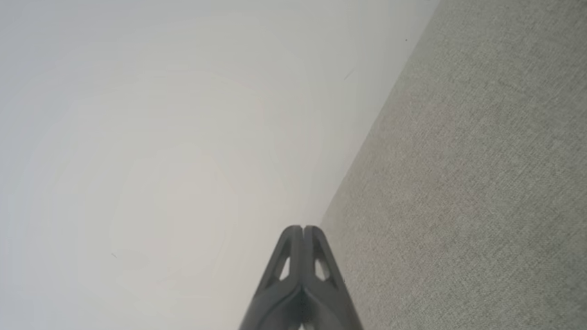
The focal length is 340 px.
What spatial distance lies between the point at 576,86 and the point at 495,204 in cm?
6.5

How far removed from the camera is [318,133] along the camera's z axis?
618mm

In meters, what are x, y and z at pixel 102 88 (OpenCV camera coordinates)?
(-0.307, -0.122, 0.577)

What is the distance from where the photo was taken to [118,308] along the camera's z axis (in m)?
0.746

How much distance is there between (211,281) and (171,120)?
1.157 feet

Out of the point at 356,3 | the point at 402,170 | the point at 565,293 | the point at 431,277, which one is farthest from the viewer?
the point at 356,3

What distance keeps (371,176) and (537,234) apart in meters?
0.203

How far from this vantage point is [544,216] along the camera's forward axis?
5.96 inches

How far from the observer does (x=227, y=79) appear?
581 mm

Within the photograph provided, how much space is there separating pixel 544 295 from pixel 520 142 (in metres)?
0.079

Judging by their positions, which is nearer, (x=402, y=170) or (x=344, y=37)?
(x=402, y=170)

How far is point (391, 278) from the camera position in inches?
9.55

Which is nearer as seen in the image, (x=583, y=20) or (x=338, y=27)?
(x=583, y=20)

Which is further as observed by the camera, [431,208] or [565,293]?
[431,208]

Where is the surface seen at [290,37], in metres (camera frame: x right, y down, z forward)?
(-0.003, -0.198, 0.562)

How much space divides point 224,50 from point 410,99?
343 mm

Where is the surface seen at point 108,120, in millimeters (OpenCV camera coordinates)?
(-309, -74, 596)

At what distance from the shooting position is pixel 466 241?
188 mm

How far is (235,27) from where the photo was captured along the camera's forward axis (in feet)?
1.816

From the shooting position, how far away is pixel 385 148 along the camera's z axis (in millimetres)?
346

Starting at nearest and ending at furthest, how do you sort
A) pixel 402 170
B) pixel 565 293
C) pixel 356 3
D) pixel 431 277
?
1. pixel 565 293
2. pixel 431 277
3. pixel 402 170
4. pixel 356 3

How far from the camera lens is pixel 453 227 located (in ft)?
0.665

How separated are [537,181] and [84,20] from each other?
60.9cm
